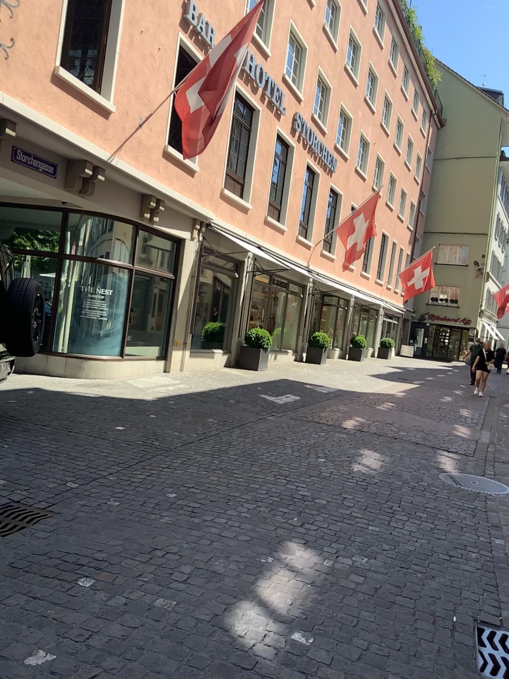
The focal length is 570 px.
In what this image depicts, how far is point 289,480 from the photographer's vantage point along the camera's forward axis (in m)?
4.95

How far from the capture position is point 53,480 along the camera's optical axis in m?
4.31

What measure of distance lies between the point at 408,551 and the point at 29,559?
233 cm

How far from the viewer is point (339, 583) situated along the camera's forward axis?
3.12m

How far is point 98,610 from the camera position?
8.20 feet

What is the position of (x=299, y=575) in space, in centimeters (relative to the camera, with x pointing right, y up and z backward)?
(24, -131, -313)

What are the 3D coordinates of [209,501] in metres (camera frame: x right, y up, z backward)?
(-0.34, -1.20, -4.17)

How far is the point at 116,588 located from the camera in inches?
107

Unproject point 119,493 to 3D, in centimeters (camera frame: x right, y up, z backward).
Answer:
(-100, -114, -416)

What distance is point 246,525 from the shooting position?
148 inches

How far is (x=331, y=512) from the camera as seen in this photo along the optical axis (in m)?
4.27

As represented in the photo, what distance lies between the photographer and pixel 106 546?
3199 millimetres

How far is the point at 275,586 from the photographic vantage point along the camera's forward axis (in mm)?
2961

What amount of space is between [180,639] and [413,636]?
1129mm
